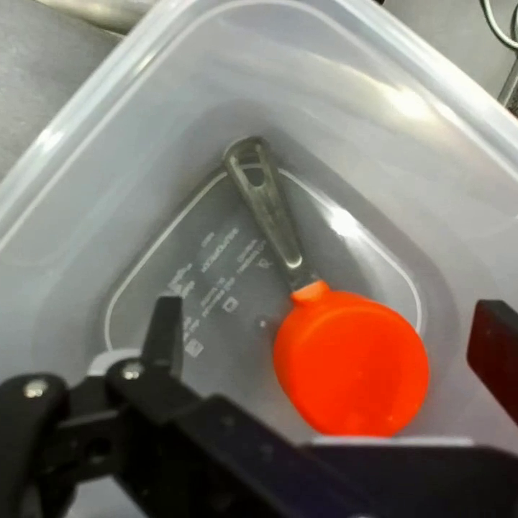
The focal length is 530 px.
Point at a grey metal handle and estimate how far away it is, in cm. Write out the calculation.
Location: (248, 164)
Edge pixels: (240, 140), (297, 288)
Apparent span = √((297 - 240)² + (288 - 140)²) = 159 px
Physical span ≈ 6.5 cm
Depth = focal length · physical span / apparent span = 530 · 6.5 / 159 = 21.7 cm
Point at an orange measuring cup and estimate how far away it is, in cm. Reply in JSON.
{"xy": [350, 364], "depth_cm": 18.5}
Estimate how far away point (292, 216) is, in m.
0.219
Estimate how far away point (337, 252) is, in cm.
22.5
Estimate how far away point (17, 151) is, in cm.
22.1
